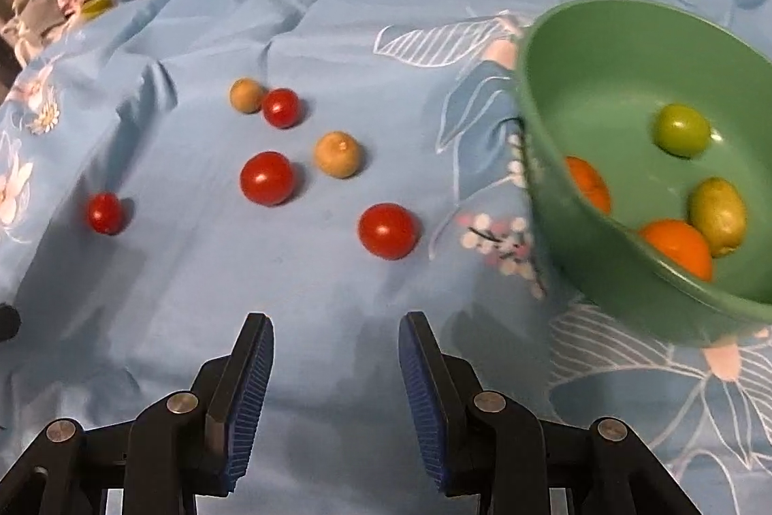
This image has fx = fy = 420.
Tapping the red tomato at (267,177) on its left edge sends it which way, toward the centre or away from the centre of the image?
Toward the centre
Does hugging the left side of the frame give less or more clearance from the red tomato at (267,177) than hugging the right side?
Less
